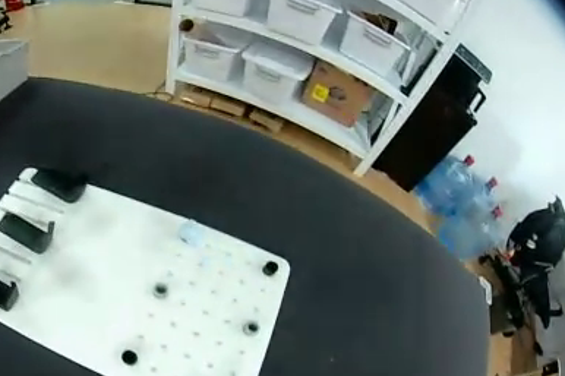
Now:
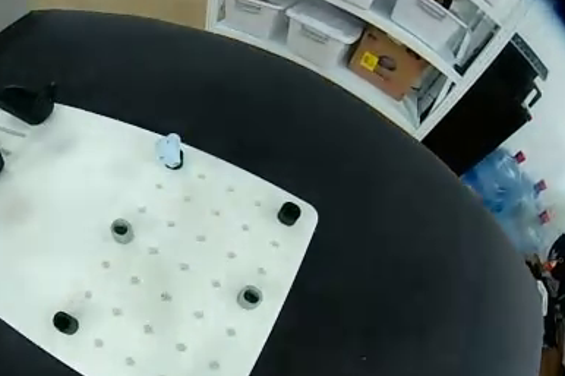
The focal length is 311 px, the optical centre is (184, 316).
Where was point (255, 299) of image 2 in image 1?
[255, 329]
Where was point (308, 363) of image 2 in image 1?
[294, 367]
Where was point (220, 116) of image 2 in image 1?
[212, 194]
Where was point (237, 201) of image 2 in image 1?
[234, 262]
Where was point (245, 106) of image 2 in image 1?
[229, 182]
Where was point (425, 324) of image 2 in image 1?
[375, 329]
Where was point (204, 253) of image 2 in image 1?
[217, 302]
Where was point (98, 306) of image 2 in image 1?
[150, 344]
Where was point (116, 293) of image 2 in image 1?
[161, 334]
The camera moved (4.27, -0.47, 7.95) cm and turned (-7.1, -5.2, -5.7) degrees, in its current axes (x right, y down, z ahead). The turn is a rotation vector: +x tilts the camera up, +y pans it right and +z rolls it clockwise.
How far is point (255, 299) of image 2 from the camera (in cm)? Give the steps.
In image 1: (255, 329)
Lens distortion: small
Corrected for the turn = (255, 329) rotated by (7.1, 5.2, 5.7) degrees = (286, 299)
Disparity in x = 286 - 255 = 31 px
Pixels from centre = 286 - 184 = 102 px
Depth = (focal length * move right - pixels from centre * move ahead) / disparity = (311 * 4.27 - 102 * 7.95) / 31 = (1327.97 - 810.9) / 31 = 517.07 / 31 = 16.7 cm
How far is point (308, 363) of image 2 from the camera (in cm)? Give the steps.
In image 1: (294, 367)
Lens distortion: too large to triangulate
Depth by eye ≈ 17.2 cm
